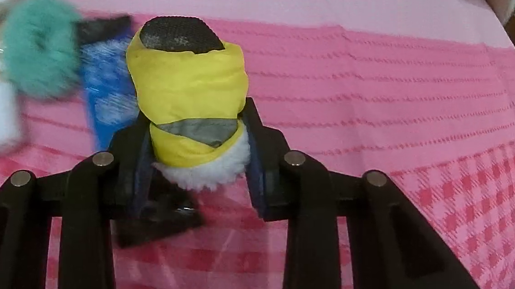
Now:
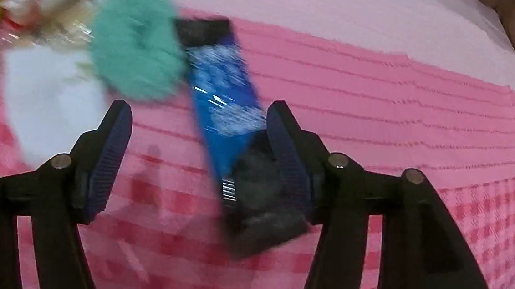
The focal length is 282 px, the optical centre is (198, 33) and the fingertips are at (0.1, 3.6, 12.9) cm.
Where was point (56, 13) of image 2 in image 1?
out of view
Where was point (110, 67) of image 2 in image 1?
[14, 71]
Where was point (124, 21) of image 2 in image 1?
[26, 29]
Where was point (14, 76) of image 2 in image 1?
out of view
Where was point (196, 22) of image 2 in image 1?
[97, 22]
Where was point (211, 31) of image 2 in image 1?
[109, 28]
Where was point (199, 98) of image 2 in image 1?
[87, 91]
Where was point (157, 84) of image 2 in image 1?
[51, 81]
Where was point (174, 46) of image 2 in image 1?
[70, 45]
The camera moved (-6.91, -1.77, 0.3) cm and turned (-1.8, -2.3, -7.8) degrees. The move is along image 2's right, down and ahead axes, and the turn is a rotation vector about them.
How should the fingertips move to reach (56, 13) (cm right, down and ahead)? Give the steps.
Match in image 1: out of view, so can't triangulate
Estimated depth ≈ 19.9 cm
Right of the camera ≈ -11.0 cm
Down from the camera ≈ -1.5 cm
From the fingertips = (right, down, depth) − fingertips = (-11.0, -1.5, 19.9) − (0.1, 3.6, 12.9) = (-11.1, -5.1, 7.0) cm
Between the fingers? no
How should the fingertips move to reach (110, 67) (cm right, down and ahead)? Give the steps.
Match in image 1: (14, 71)
Lens distortion: too large to triangulate
Estimated depth ≈ 17.0 cm
Right of the camera ≈ -5.5 cm
Down from the camera ≈ 2.2 cm
From the fingertips = (right, down, depth) − fingertips = (-5.5, 2.2, 17.0) − (0.1, 3.6, 12.9) = (-5.6, -1.4, 4.1) cm
Between the fingers? no
